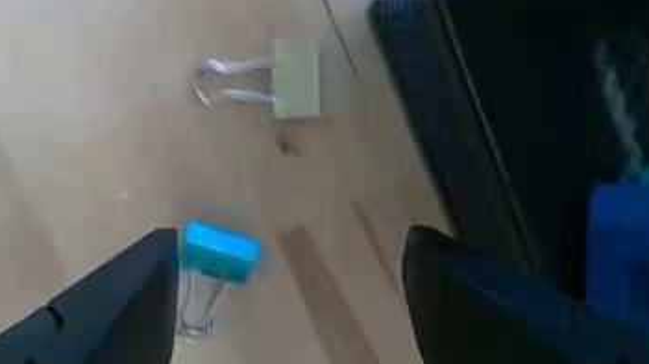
Q1. Suppose a half-photo thumbnail must exclude the part of the black organizer located at [601, 95]. Which half, left or right, should it show?
A1. left

Q2. Drag the black organizer located at [601, 95] horizontally toward the nearest side edge of the frame. Which of its sides is at the front, left or right?
A2. right

Q3. Is it true or false that the pale clip lies on the side of the blue block located at [646, 254] opposite the right?
A3. true

Q4. For the blue block located at [646, 254] to have a smaller x coordinate than the pale clip, which way must the x-axis increase across the image: left or right?
A4. left

